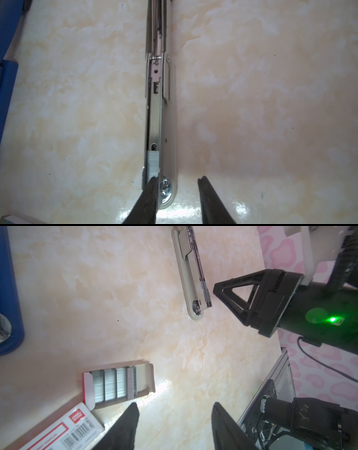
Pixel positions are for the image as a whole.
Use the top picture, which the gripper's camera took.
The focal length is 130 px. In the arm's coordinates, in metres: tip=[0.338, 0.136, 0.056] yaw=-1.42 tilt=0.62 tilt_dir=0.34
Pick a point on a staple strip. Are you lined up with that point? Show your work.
Staple strip: at (153, 163)
Spot straight below the gripper: (181, 166)
Error right in the image: about -0.025 m
Error up in the image: about 0.009 m
Image right, in the arm's axes = (cos(yaw), sin(yaw)) = (cos(-1.42), sin(-1.42)) = (0.150, -0.989)
Image up, in the arm's axes = (-sin(yaw), cos(yaw)) = (0.989, 0.150)
Move = error right * image right + error up * image up = -0.025 * (0.150, -0.989) + 0.009 * (0.989, 0.150) = (0.005, 0.026) m
Goal = tip + move = (0.338, 0.136) + (0.005, 0.026) = (0.343, 0.162) m
Length of the move = sqrt(0.005^2 + 0.026^2) = 0.026 m
Lined up (within 0.02 m)? 0.026 >= 0.02, so no
